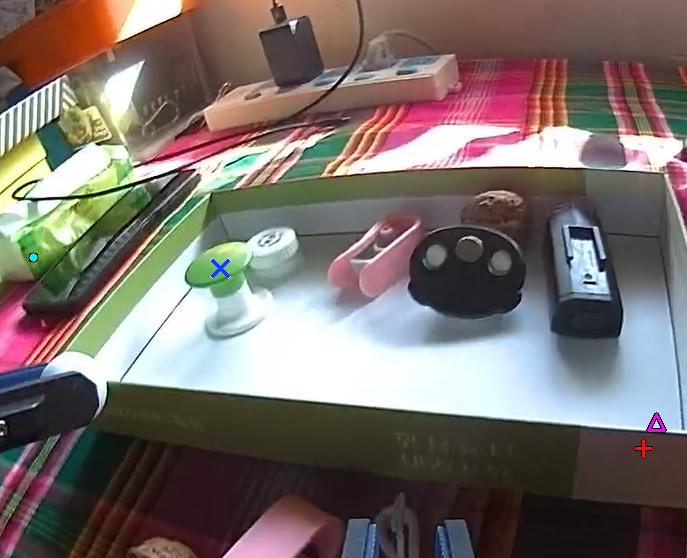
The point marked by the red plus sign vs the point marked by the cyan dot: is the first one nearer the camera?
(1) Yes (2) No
1
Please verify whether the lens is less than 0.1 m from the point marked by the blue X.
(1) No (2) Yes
1
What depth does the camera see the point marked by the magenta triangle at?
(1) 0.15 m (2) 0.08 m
1
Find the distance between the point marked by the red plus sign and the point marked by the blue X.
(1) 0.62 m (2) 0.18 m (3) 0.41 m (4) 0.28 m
2
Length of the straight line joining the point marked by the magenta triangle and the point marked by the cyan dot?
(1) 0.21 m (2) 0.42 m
2
